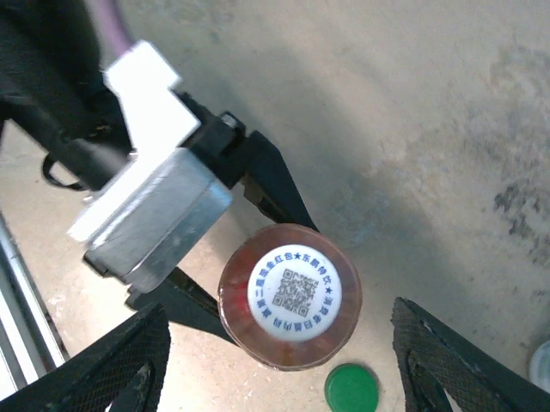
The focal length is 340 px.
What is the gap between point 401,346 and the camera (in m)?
0.089

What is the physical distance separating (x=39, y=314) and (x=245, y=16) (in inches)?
14.11

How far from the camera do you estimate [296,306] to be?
110mm

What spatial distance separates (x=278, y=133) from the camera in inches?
12.97

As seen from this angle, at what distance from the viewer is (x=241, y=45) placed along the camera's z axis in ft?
1.185

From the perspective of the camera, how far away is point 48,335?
280 mm

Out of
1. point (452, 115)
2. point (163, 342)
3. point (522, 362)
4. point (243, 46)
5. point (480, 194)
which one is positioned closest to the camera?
point (163, 342)

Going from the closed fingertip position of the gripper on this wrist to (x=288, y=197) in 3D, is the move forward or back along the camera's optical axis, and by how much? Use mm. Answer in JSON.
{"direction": "forward", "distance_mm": 79}

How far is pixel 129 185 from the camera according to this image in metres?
0.105

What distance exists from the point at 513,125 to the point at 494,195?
0.079 m

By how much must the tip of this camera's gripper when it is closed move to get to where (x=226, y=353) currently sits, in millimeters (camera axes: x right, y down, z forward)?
(-41, 88, 176)

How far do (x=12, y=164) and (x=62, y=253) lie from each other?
0.359ft

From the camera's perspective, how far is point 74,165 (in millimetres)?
174

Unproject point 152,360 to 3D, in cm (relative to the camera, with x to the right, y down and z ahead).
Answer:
(-3.1, 3.9, 8.4)

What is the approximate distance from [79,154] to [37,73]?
0.196ft

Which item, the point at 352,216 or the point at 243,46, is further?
the point at 243,46

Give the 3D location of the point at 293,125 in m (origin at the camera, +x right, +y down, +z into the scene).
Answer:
(0.018, -0.077, 0.331)

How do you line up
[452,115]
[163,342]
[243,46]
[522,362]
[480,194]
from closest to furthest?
1. [163,342]
2. [522,362]
3. [480,194]
4. [452,115]
5. [243,46]

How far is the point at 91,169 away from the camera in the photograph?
0.172 m

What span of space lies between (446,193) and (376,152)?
0.074 m

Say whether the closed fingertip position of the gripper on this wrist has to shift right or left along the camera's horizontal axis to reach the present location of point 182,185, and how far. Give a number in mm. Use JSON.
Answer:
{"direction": "left", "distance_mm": 31}

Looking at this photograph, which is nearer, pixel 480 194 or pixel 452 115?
pixel 480 194

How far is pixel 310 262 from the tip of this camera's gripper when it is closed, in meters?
0.025

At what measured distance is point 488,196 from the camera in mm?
307

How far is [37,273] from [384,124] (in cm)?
34.8

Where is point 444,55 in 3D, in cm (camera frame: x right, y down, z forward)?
(18.0, -15.8, 35.4)
